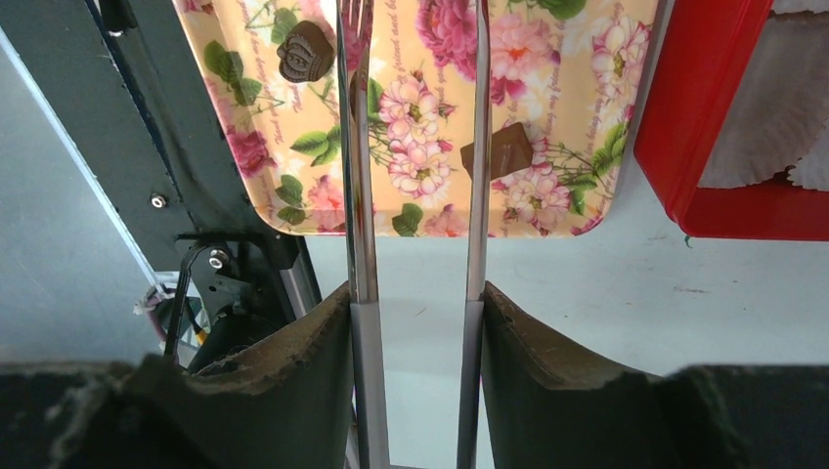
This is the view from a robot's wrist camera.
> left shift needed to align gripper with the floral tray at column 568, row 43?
No.
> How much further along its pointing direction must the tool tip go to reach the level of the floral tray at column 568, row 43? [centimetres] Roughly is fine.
11cm.
